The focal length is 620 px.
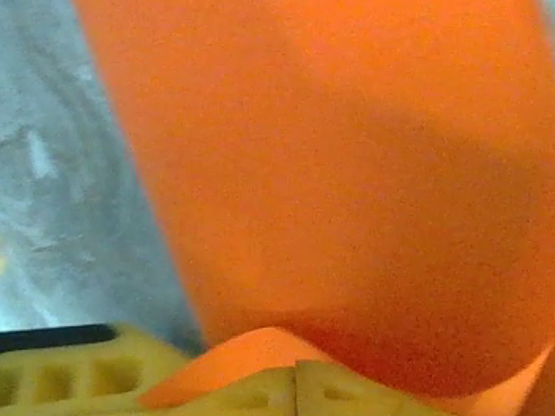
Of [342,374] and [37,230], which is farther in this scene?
[37,230]

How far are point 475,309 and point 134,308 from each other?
0.391ft

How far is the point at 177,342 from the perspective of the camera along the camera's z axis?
0.16 m

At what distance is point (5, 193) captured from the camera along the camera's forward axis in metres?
0.25

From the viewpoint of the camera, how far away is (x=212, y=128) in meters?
0.12

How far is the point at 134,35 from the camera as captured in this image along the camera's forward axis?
13.0 centimetres

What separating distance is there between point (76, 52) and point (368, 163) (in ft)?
0.33

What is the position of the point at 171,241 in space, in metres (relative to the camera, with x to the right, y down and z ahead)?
(-0.025, 0.008, 0.148)

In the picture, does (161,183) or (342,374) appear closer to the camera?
(342,374)

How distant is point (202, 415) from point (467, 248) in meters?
0.04

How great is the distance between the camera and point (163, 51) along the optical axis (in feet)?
0.40

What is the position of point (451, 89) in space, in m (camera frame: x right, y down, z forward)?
(0.022, -0.015, 0.075)

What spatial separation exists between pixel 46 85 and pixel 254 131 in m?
0.10

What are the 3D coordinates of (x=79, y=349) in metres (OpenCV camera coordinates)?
(-0.045, 0.032, 0.143)

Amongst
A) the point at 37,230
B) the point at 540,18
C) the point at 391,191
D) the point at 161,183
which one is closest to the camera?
the point at 540,18

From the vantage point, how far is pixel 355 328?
0.336 feet

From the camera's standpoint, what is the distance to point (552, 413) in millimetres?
79

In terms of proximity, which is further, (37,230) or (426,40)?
(37,230)

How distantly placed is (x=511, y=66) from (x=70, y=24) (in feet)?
0.40

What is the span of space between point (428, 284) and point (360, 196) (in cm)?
1.6

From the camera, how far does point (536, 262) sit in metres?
0.07

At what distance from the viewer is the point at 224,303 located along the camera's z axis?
0.14 metres

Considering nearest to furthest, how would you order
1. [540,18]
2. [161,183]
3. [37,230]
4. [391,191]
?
[540,18] < [391,191] < [161,183] < [37,230]
